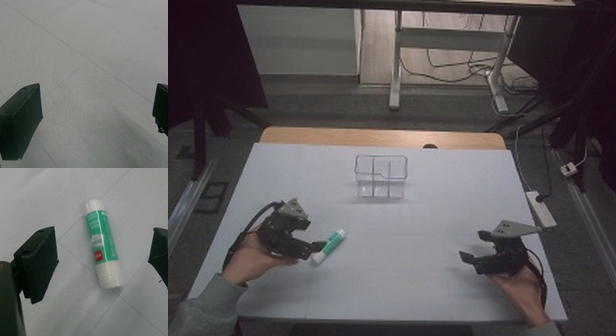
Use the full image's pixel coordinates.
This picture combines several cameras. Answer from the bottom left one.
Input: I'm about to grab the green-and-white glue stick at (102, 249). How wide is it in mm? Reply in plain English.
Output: Roughly 24mm.
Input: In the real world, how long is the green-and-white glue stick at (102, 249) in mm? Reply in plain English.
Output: Approximately 97mm.
